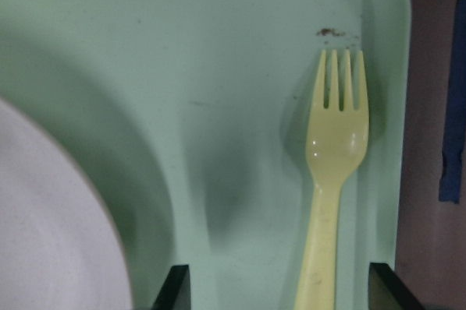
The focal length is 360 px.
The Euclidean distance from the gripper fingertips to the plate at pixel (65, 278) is 10 cm.
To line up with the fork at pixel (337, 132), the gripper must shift right.
